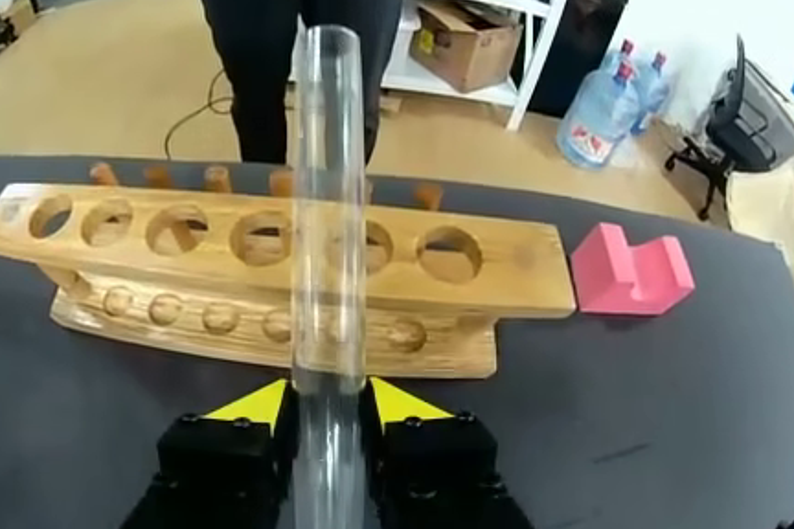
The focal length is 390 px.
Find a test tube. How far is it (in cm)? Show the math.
Pixel: (326, 146)
Opposite edges: (293, 326), (364, 326)
Apparent span = 364 - 293 = 71 px
Real span ≈ 1.9 cm
Depth = focal length * real span / apparent span = 390 * 1.9 / 71 = 10.4 cm
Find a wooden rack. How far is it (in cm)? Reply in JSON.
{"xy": [504, 272], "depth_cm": 11.6}
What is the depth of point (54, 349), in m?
0.172
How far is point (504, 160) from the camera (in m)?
1.369
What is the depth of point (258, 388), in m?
0.174
